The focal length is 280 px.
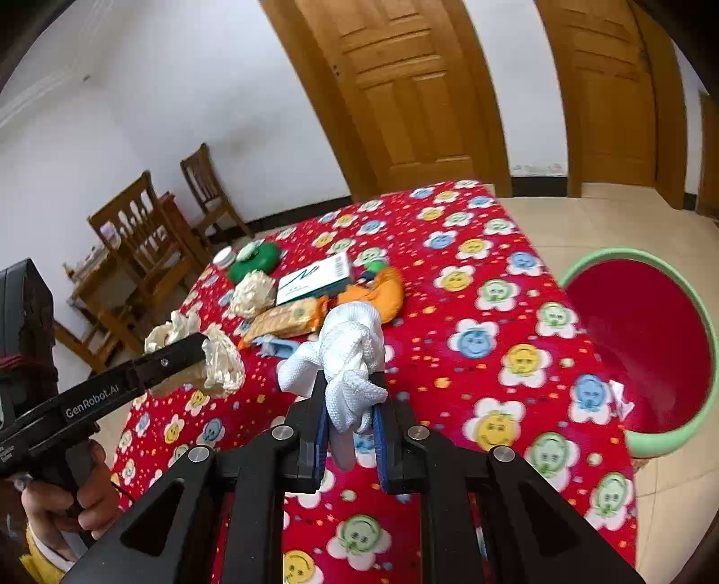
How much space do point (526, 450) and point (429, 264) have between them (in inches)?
8.04

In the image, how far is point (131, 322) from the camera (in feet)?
4.118

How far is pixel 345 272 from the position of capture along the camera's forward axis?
29.2 cm

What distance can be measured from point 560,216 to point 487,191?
113.5 centimetres

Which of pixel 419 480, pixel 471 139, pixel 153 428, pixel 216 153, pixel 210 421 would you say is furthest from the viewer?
pixel 216 153

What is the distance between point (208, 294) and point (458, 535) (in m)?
0.494

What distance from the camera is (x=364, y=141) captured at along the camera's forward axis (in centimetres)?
155.7

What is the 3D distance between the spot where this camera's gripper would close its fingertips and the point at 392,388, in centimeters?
7.9

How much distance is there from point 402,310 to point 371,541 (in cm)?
19.1

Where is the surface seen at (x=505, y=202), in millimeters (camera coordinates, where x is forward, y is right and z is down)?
(1281, 831, -573)

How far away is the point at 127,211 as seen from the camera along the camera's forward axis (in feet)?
2.963

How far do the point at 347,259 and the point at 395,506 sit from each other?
24.7 cm

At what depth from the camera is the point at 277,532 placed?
4.5 cm

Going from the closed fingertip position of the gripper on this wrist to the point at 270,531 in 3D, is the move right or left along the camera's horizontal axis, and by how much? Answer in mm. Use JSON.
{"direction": "left", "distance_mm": 18}

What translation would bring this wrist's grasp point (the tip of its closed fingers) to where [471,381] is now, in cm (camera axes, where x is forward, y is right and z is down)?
(4.9, 8.2, 1.5)

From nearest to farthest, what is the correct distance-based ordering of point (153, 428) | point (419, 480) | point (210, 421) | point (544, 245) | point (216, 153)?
point (419, 480), point (210, 421), point (153, 428), point (544, 245), point (216, 153)

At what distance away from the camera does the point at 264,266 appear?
1.302 ft

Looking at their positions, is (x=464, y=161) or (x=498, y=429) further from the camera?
(x=464, y=161)

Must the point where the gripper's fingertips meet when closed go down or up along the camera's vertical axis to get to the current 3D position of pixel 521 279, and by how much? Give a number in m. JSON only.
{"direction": "up", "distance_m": 0.062}

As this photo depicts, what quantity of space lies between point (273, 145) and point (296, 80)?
0.493 meters

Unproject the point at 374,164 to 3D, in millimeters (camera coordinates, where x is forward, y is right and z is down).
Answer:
(1663, 139, -948)

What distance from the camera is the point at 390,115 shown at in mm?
1366

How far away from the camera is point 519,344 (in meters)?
0.180

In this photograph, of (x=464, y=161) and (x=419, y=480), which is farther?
(x=464, y=161)

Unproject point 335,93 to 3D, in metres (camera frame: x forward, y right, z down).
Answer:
(1.295, -0.105, -1.280)

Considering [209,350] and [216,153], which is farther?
[216,153]

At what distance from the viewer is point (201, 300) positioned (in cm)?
44.0
